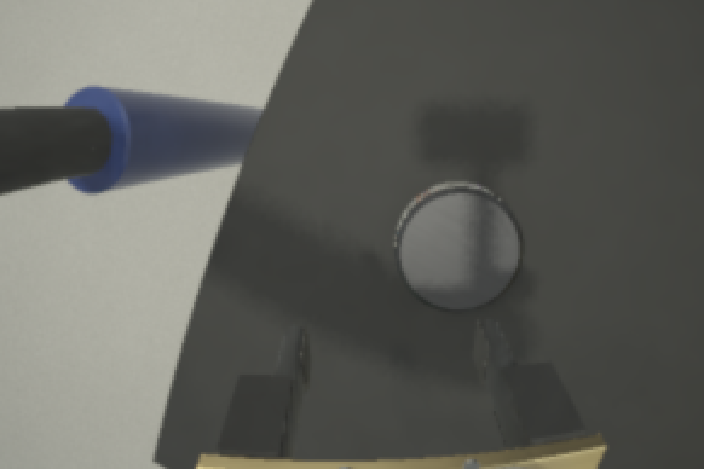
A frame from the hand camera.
Question: Estimate the gripper-frame move that brings the fingertips to the surface at (477,126).
Options: left by 0.068 metres, up by 0.059 metres, forward by 0.155 metres | right by 0.068 metres, up by 0.059 metres, forward by 0.155 metres | right by 0.068 metres, down by 0.059 metres, forward by 0.155 metres | left by 0.068 metres, down by 0.059 metres, forward by 0.155 metres
Answer: right by 0.068 metres, up by 0.059 metres, forward by 0.155 metres

Question: What move in the gripper's own frame would carry the fingertips to the surface at (453,218)?
Options: right by 0.045 metres, up by 0.009 metres, forward by 0.112 metres | left by 0.045 metres, up by 0.009 metres, forward by 0.112 metres
Answer: right by 0.045 metres, up by 0.009 metres, forward by 0.112 metres

Question: My fingers vs the surface at (81,100): how far apart, left to right?
Options: right by 0.242 metres | left by 0.242 metres
Answer: left by 0.242 metres

Question: What is the projected distance from the fingertips to the can along the approach direction?
Options: 0.108 metres | 0.160 metres
Answer: 0.108 metres

Question: How far is it, along the gripper's heading, from the fingertips to the surface at (81,100)?
Options: 0.123 metres | 0.180 metres
Answer: 0.180 metres

Question: Must the jaws be moved left so they line up with the can?
Options: Yes | No
Answer: No

